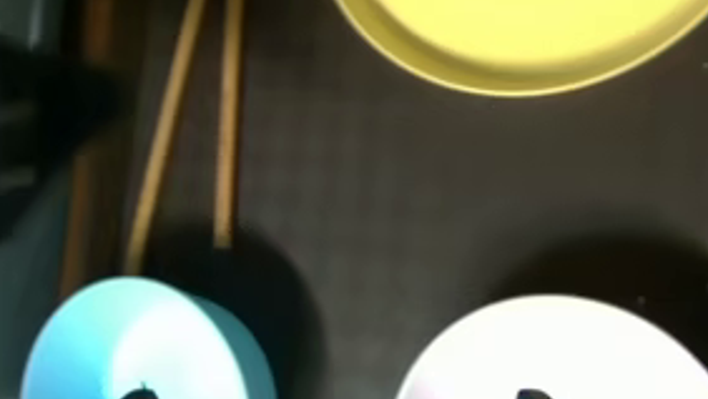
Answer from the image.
Tell me by how much pixel [8, 375] is farther from the camera than pixel [649, 31]. Measure in meters. Round it. Leave out the unit.
0.08
Tell me how far into the scene pixel [307, 46] sits, measured from the camera. Measure in meters. Round it. Leave out the unit.
0.37
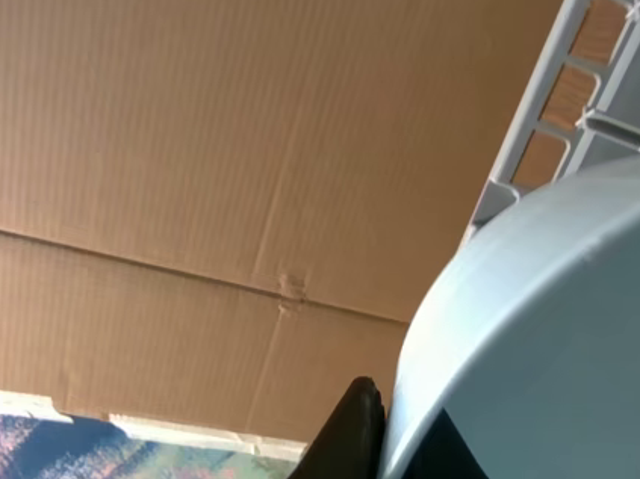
Tell me by how much pixel [186, 475] is farther from the camera than pixel [164, 227]. Measure in meters. Round it. Leave out the unit.
0.15
Tell me how far into the scene pixel [74, 309] sits, measured from the camera. Measure in meters. Round it. Leave out the unit.
0.54
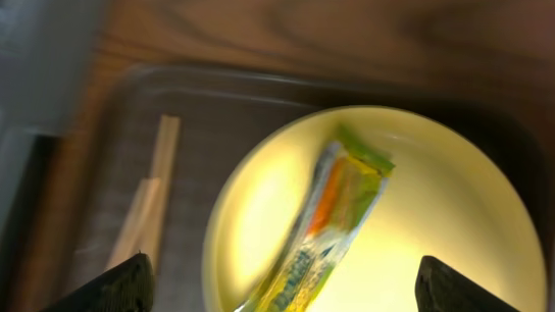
Tell me by how much pixel [278, 119] is farther from the camera than pixel [319, 230]. Measure in meters. Round it. Leave out the unit.
0.04
Tell me how far into the scene pixel [157, 89] sits, measured from the camera. Measure in meters. Round it. Leave out the unit.
0.26
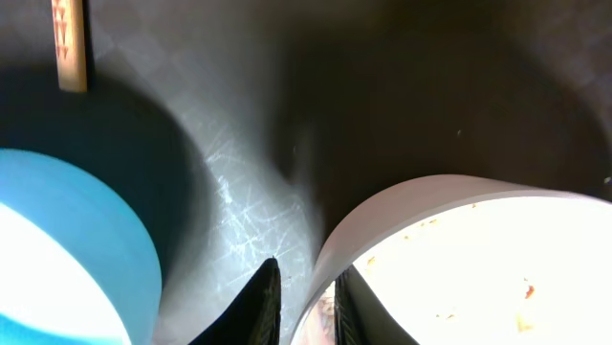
Tell me how far into the scene pixel [31, 318] sits, measured from the camera. Measure in meters. Round it. Leave out the unit.
0.14
